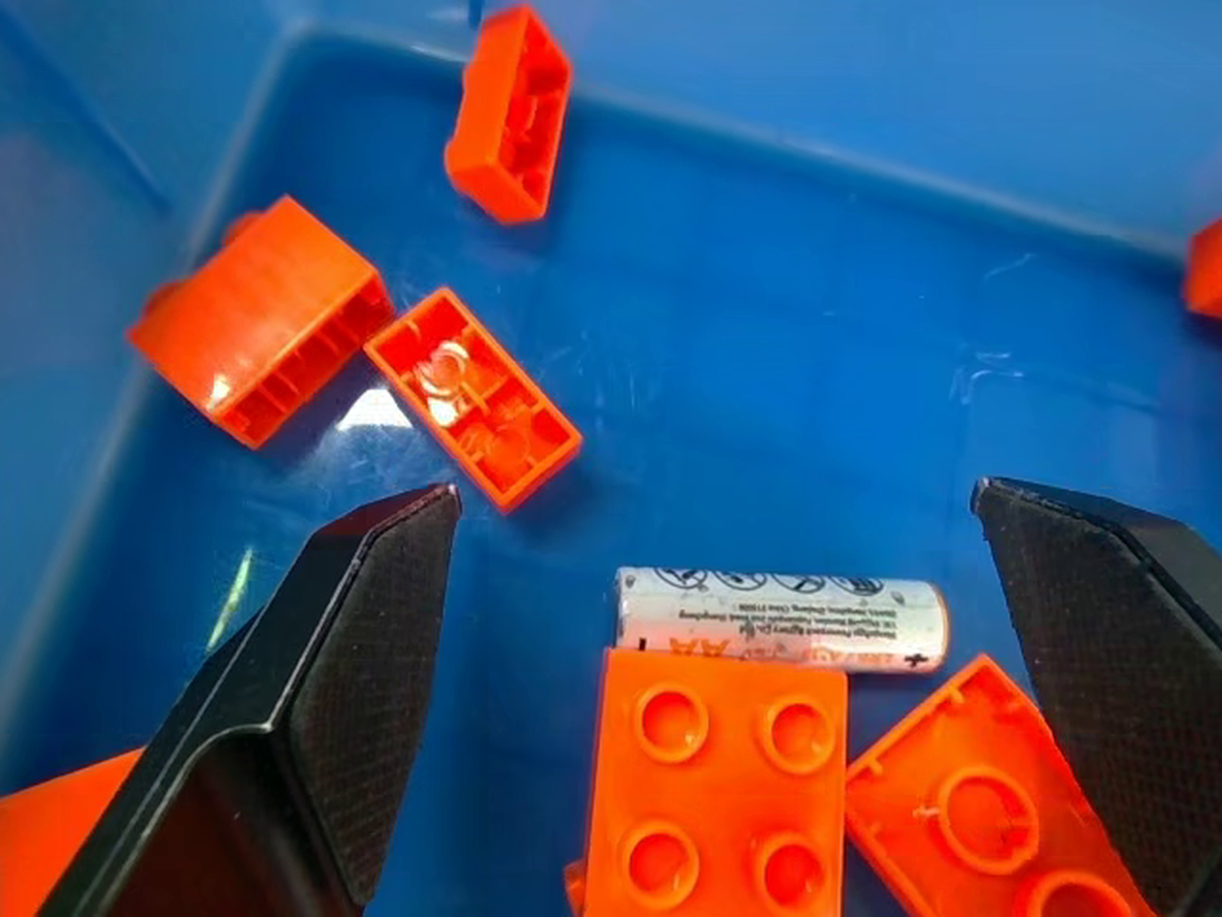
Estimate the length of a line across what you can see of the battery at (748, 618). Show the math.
Real span ~ 5.4 cm
Edges: (619, 612), (947, 629)
Span in the image = sqrt((947 - 619)**2 + (629 - 612)**2) = 328 px
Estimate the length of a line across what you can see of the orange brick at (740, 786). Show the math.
Real span ~ 3.2 cm
Edges: (595, 782), (843, 790)
Span in the image = sqrt((843 - 595)**2 + (790 - 782)**2) = 248 px
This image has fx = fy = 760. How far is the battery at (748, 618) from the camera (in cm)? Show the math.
Depth = focal length * real span / span in the image = 760 * 5.4 / 328 = 12.5 cm
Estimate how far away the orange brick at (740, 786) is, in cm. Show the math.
Depth = focal length * real span / span in the image = 760 * 3.2 / 248 = 9.8 cm
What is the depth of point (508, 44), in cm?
13.5
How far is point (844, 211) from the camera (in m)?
0.155
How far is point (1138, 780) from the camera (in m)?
0.071
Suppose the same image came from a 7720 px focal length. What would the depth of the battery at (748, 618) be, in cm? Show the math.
Depth = focal length * real span / span in the image = 7720 * 5.4 / 328 = 127.1 cm
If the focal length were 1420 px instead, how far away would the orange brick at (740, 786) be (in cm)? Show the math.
Depth = focal length * real span / span in the image = 1420 * 3.2 / 248 = 18.3 cm
